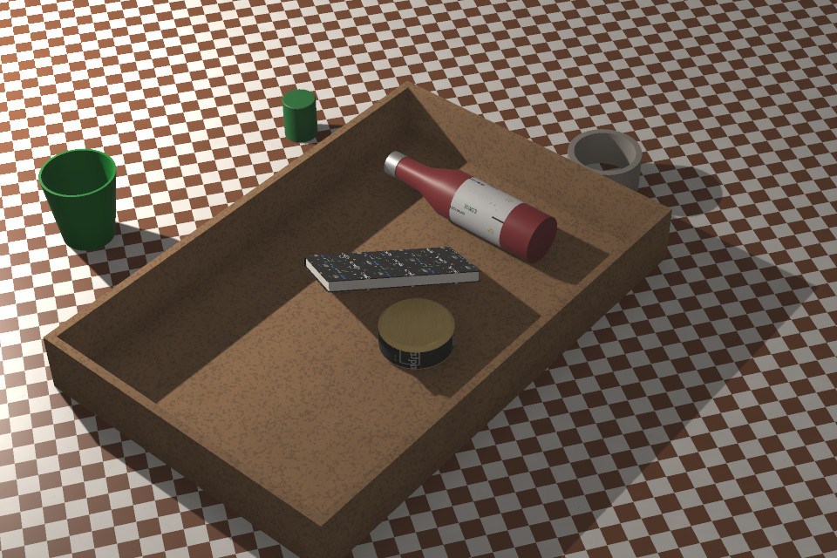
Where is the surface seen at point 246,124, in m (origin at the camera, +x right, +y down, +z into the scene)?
(-0.225, -0.202, 2.108)

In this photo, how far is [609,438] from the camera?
1700 millimetres

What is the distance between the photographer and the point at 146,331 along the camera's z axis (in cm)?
181.9

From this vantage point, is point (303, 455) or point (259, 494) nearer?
point (259, 494)

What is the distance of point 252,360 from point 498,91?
58.1 centimetres

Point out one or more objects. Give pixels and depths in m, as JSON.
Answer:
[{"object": "book", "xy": [391, 269], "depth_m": 1.796}, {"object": "can", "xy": [416, 333], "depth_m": 1.764}]

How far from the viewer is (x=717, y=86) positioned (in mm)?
2160

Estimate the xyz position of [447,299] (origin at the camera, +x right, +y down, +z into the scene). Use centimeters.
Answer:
(3.4, 2.4, 185.4)

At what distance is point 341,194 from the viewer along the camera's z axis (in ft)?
6.544

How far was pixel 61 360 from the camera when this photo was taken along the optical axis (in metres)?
1.712

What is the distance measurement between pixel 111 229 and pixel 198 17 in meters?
0.487

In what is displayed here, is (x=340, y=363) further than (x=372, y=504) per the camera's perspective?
Yes

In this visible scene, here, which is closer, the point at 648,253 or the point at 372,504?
the point at 372,504

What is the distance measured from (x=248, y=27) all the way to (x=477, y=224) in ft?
1.858

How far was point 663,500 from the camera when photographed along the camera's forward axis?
1.637 meters

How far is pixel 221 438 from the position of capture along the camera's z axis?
1700 millimetres

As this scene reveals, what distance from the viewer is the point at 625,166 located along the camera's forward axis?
2.025 m

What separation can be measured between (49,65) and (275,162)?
38.9 centimetres
